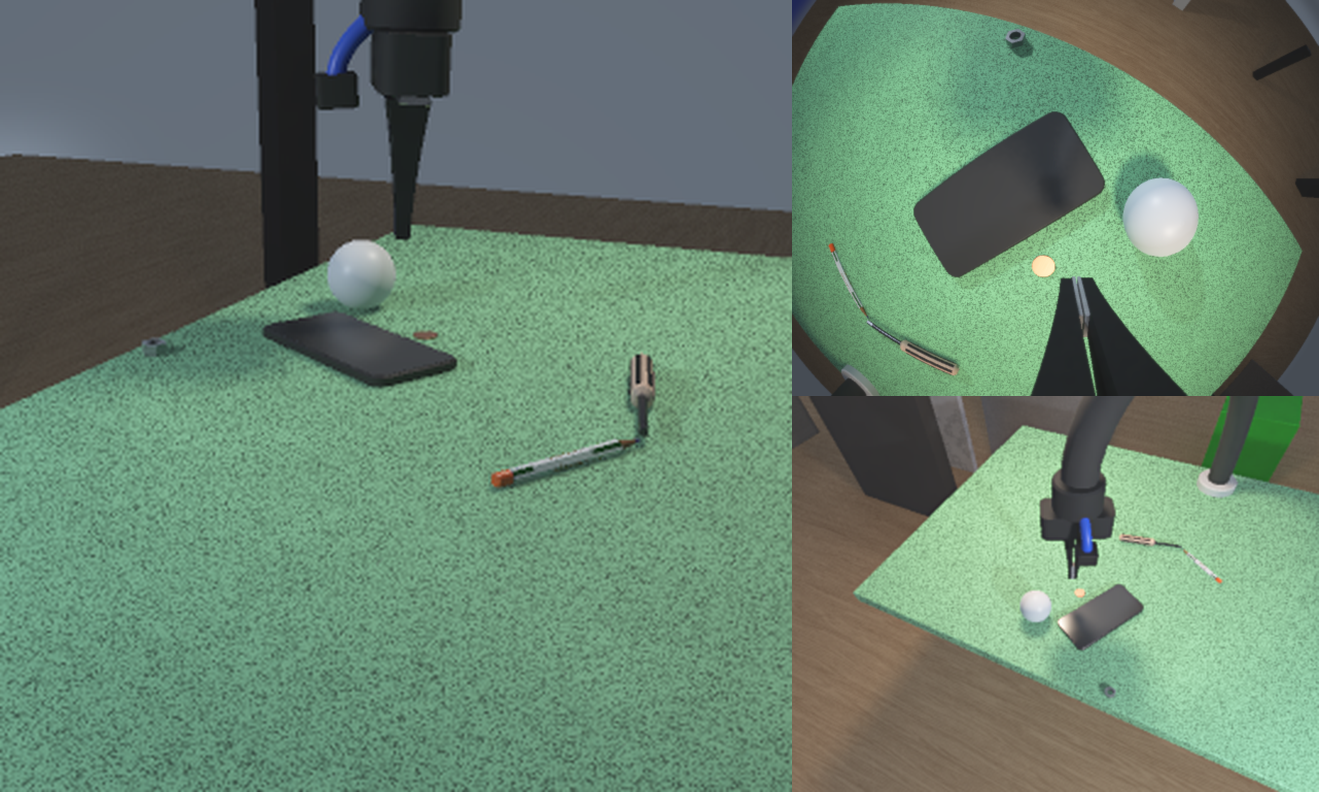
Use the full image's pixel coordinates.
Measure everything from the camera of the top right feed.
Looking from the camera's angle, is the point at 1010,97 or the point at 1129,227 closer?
the point at 1129,227

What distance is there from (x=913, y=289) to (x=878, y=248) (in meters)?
0.058

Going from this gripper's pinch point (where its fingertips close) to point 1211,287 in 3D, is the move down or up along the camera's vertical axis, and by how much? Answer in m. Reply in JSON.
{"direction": "down", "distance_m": 0.055}

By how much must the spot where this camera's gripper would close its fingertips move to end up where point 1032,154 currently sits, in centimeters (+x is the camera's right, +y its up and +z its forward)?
(-2.7, 7.5, 6.0)

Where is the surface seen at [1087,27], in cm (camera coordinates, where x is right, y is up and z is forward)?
(15.2, 79.7, 77.2)

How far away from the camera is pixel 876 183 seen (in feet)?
0.532

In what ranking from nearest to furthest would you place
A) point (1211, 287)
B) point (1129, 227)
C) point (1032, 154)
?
point (1129, 227) → point (1032, 154) → point (1211, 287)

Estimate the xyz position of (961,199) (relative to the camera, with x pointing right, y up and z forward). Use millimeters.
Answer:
(-74, -1, 158)

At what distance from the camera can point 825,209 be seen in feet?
0.527

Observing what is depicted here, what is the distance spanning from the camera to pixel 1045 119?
0.156 m

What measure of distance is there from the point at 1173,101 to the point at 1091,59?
34.29 inches

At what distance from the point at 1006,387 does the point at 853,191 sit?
0.932 ft

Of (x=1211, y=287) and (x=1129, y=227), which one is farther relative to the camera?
(x=1211, y=287)

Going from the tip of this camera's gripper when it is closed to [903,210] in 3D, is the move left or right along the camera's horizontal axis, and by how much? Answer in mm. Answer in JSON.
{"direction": "left", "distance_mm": 151}

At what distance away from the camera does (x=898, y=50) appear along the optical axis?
15.4 centimetres

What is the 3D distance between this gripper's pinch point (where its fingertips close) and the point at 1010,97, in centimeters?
15.0

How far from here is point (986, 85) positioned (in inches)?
6.34

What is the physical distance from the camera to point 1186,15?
77.3 centimetres

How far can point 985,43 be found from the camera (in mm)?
158

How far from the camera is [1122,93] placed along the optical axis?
164 mm

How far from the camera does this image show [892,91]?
0.157 m

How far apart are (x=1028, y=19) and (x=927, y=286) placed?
1.099 metres

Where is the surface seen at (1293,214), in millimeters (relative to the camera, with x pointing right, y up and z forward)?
(1765, -126, 864)

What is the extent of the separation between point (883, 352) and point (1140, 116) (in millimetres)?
425

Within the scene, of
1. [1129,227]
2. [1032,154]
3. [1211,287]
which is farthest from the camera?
[1211,287]

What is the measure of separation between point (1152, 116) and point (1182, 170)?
5.6 cm
